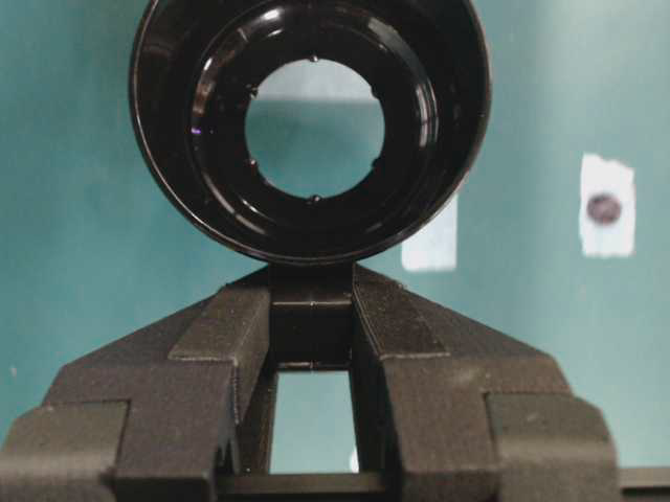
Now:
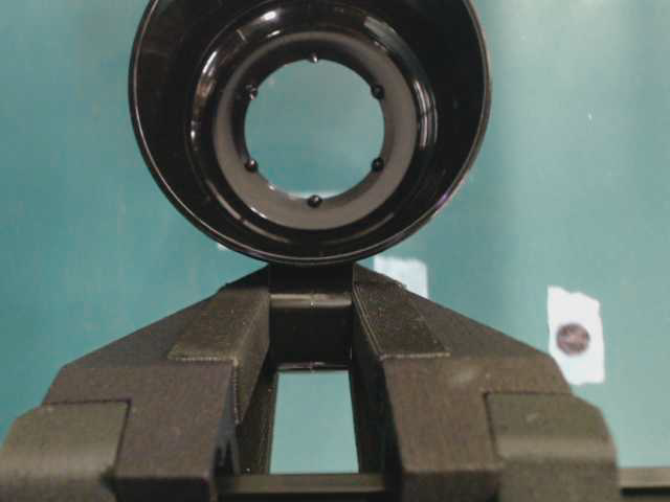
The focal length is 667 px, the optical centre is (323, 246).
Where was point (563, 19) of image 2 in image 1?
out of view
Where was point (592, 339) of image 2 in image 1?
[623, 210]
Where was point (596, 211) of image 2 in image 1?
[637, 80]
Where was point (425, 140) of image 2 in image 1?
moved
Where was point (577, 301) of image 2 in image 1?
[612, 170]
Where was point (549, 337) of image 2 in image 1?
[579, 207]
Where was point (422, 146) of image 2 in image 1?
moved
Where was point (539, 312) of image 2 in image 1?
[572, 179]
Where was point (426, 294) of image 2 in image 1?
hidden
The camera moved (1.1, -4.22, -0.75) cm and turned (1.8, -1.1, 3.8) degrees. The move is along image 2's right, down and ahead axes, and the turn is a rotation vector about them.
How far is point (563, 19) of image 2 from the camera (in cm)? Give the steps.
In image 1: out of view, so can't triangulate
Estimated depth ≈ 22.4 cm
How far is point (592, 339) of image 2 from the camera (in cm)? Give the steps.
In image 1: (623, 210)
Lens distortion: small
With the camera's turn undone = (623, 210) rotated by (-1.8, 1.1, -3.8) degrees = (636, 210)
Disparity in y = 210 − 339 = -129 px
Pixels from centre = 210 − 246 = -36 px
Depth = (focal length × move down − pixels from centre × move ahead) / disparity = (667 × (-4.22) − (-36) × (-0.75)) / (-129) = (-2814.74 − 27) / (-129) = -2841.74 / (-129) = 22.0 cm
